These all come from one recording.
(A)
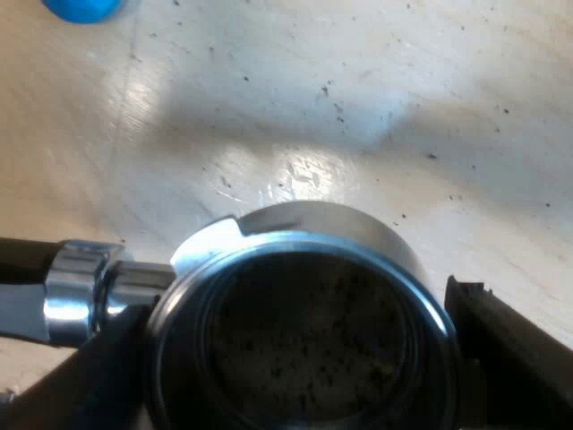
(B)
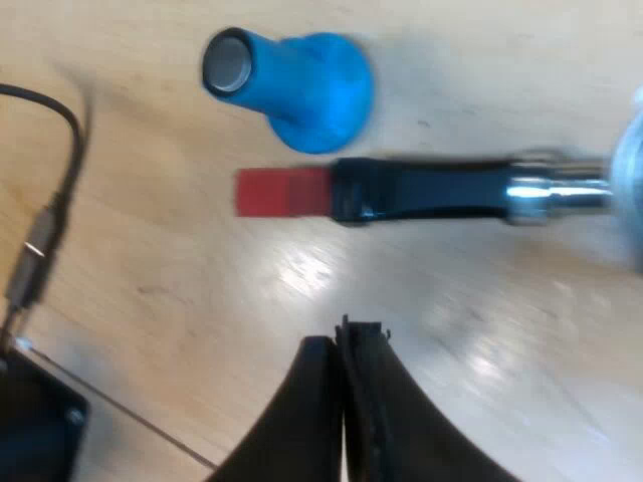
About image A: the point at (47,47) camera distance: 10.9 inches.
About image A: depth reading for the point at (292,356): 4.9 inches.
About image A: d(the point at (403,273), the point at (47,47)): 10.0 inches.
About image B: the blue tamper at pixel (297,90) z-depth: 9.6 inches.
